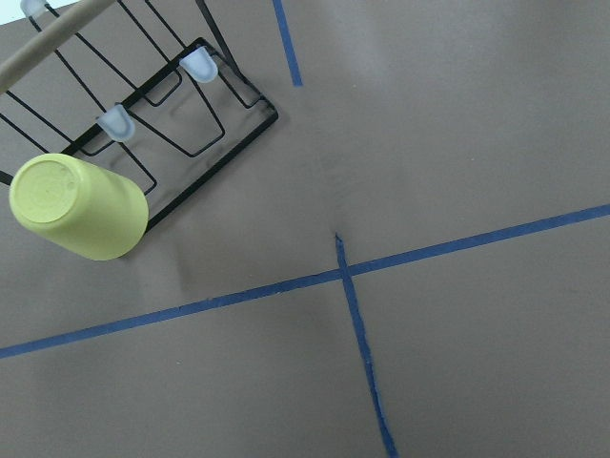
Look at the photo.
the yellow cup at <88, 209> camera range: 30.8 cm
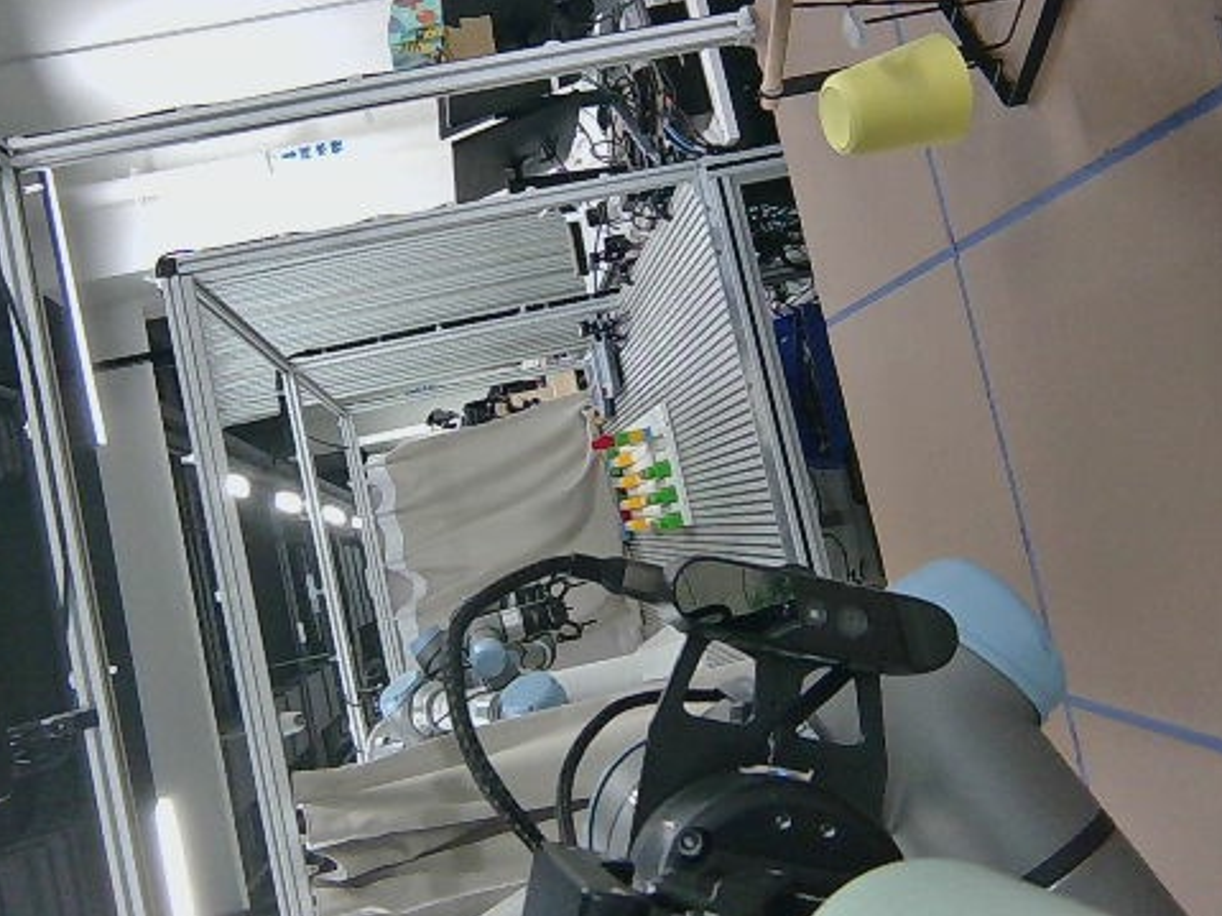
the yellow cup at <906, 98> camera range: 79.3 cm
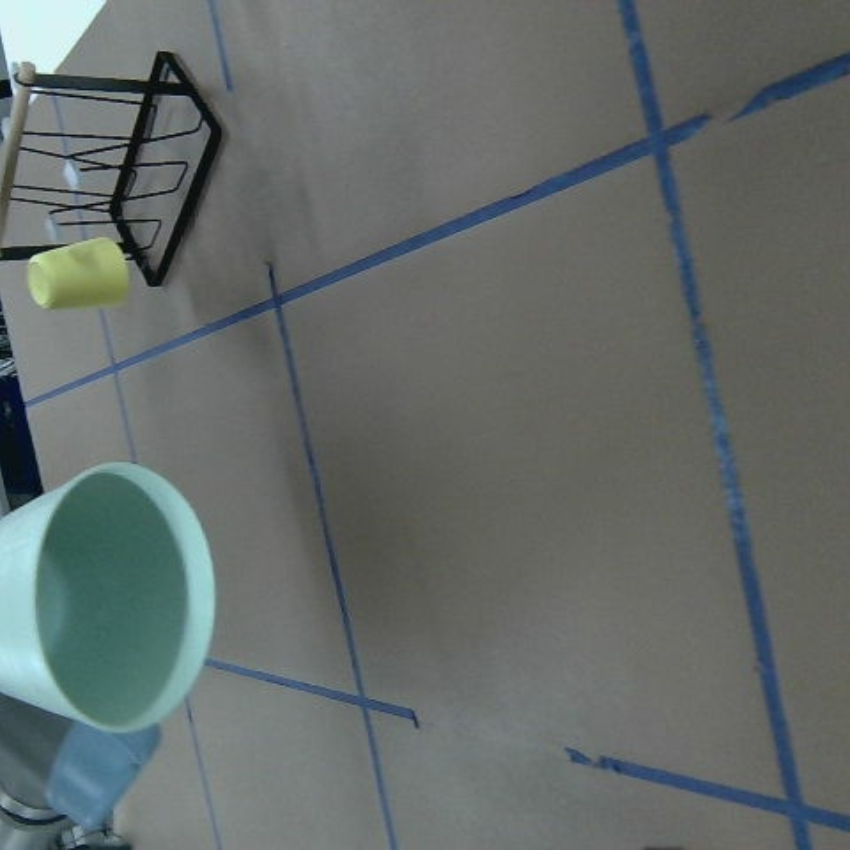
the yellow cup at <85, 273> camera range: 84.7 cm
